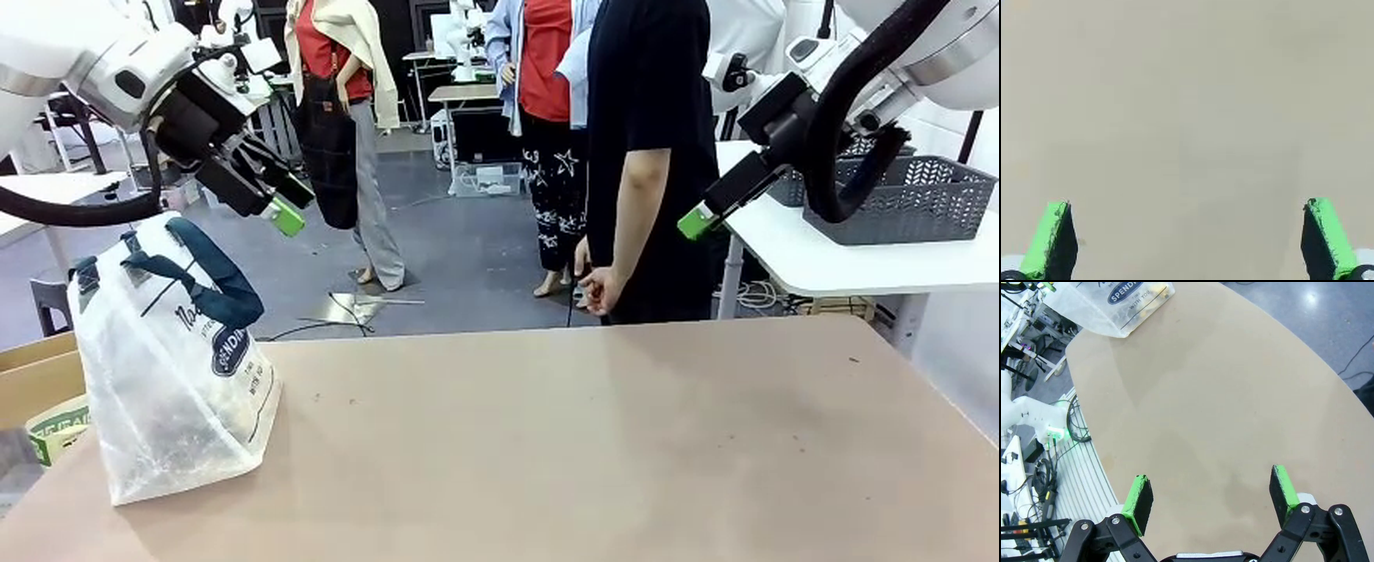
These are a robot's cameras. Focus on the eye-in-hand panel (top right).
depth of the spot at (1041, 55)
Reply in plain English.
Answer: Approximately 52.2 centimetres.
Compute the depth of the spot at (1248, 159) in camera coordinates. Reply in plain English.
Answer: 49.9 centimetres.
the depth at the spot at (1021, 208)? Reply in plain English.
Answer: The spot at (1021, 208) sits about 47.0 centimetres away.
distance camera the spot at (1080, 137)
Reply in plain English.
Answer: 49.6 centimetres.
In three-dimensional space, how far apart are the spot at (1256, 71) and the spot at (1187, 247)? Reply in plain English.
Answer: It comes to 23.6 centimetres.
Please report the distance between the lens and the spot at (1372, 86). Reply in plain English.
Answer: Its depth is about 53.5 centimetres.
